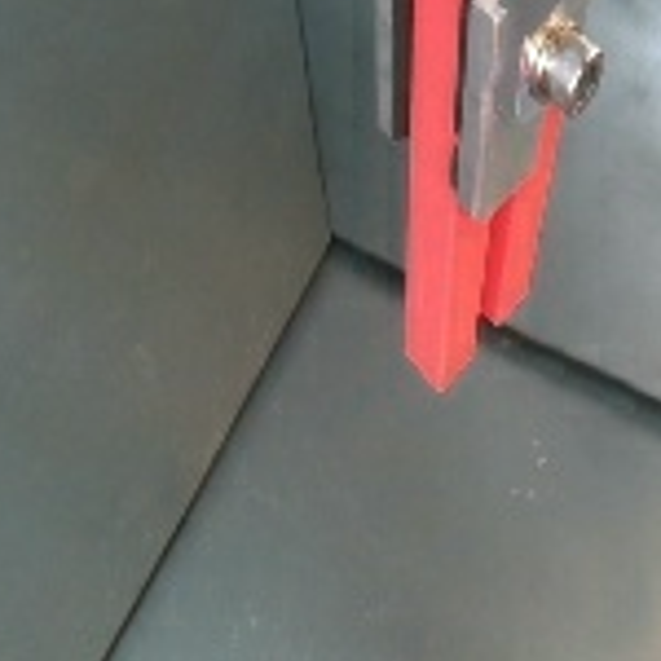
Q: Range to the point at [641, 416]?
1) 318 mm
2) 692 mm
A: 1
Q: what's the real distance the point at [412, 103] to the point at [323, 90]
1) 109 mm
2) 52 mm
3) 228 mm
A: 3
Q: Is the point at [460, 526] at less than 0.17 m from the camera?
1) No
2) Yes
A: 1
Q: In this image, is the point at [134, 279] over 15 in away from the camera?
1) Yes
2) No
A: 2
